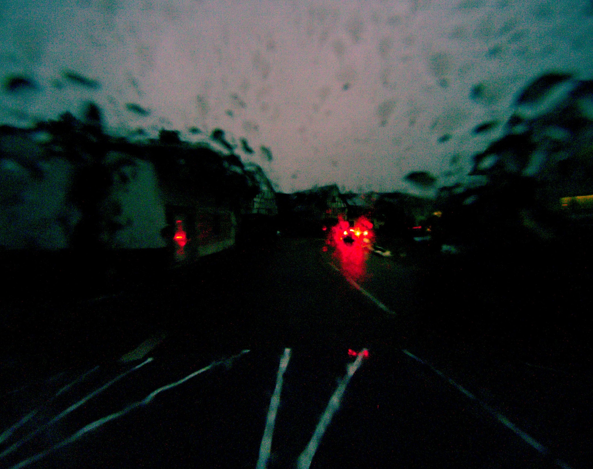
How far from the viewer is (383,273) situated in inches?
337

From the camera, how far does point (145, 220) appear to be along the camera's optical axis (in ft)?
24.8

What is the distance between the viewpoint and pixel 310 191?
1733 inches

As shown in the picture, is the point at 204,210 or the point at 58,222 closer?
the point at 58,222

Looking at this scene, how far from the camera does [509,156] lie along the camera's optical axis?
22.2 metres

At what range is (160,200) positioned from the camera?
8338 millimetres

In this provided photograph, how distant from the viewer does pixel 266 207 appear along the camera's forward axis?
113ft

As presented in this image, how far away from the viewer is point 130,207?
292 inches

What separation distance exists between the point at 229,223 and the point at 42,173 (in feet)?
30.3

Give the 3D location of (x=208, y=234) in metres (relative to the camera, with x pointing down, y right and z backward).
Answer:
(0.01, -4.69, -12.02)

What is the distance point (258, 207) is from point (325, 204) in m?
11.5

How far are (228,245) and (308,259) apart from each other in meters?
5.78

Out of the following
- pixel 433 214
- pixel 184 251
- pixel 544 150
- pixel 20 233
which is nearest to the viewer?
pixel 20 233

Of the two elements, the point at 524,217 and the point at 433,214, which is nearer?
the point at 524,217

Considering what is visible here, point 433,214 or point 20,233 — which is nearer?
point 20,233

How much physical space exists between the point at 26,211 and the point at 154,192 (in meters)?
3.42

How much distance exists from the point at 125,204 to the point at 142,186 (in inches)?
31.4

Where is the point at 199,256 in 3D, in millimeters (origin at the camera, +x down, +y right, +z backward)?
(1069, -4702, -10887)

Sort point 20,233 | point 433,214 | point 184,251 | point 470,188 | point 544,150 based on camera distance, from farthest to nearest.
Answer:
point 470,188
point 433,214
point 544,150
point 184,251
point 20,233

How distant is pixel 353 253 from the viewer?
15912 millimetres

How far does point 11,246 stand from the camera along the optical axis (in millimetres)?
6397

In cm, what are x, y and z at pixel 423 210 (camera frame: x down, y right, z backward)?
(-565, 2967, -5463)

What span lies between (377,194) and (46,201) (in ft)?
205
